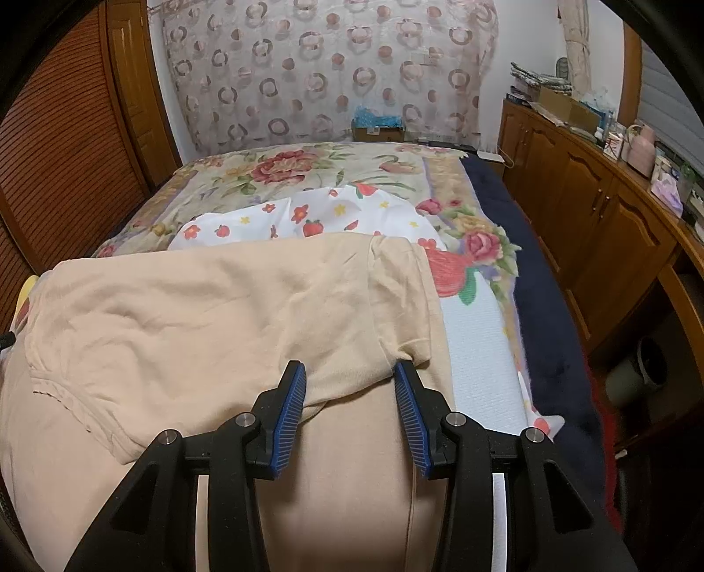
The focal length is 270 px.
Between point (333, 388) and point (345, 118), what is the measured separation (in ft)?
6.22

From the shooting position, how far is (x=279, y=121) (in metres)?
1.55

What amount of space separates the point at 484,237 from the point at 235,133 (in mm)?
1979

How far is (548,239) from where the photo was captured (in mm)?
1091

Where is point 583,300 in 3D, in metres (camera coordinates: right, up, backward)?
(0.978, 0.000, -0.831)

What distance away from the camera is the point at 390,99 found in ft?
4.59

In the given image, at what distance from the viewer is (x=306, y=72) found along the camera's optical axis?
126.6cm

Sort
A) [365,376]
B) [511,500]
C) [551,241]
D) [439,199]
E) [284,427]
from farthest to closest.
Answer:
[551,241] > [439,199] > [365,376] > [284,427] > [511,500]

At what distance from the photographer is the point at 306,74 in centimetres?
127.9

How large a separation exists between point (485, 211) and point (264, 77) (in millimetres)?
1758

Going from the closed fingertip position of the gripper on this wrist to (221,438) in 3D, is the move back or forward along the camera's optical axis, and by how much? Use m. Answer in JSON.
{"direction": "back", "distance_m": 0.066}

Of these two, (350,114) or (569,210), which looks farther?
(350,114)

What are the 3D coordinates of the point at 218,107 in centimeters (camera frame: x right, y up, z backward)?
(-96.6, 140.5, -141.7)

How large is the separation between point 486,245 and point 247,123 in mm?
1926

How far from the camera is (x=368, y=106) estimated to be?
1.45 meters

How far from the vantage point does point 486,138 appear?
4.949ft

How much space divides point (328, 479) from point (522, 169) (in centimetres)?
177.4

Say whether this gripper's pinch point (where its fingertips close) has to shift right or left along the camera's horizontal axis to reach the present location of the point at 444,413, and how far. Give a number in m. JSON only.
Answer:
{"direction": "right", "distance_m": 0.029}

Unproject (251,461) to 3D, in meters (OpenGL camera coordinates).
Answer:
(-0.027, -0.043, -0.060)

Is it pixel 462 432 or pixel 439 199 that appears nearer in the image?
pixel 462 432

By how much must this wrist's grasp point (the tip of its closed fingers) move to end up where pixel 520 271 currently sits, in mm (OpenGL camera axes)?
(254, 80, -223)

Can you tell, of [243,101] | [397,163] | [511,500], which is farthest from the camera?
[243,101]

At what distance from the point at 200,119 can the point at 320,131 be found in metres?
0.96

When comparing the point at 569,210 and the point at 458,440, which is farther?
the point at 569,210

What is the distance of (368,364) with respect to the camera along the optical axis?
127mm

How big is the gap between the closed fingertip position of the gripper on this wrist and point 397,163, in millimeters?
629

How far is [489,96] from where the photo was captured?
1.26 m
